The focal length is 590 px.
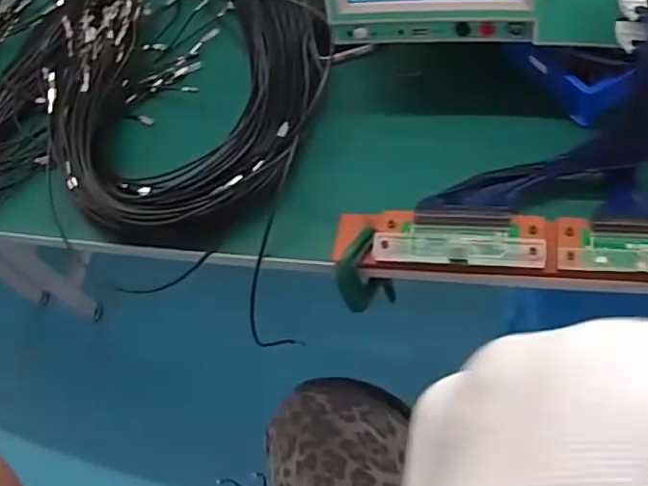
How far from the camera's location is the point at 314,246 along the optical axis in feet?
1.748

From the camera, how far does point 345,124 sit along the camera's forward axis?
1.951ft

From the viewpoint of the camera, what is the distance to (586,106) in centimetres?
48.6

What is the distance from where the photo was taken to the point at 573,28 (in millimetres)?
448

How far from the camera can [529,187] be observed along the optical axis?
48.0cm

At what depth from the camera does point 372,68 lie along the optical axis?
62.4 cm

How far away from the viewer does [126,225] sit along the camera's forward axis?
22.87 inches

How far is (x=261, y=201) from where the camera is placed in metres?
0.537

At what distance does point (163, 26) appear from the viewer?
75.0cm
